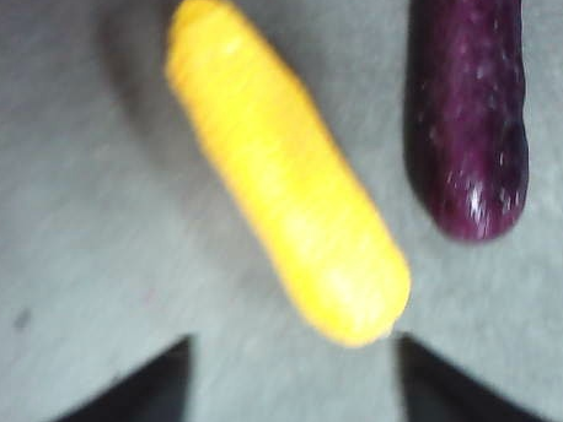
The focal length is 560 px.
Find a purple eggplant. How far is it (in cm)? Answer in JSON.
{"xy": [465, 140], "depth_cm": 20.8}
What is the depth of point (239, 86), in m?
0.179
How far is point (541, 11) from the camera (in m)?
0.248
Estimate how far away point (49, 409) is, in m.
0.205
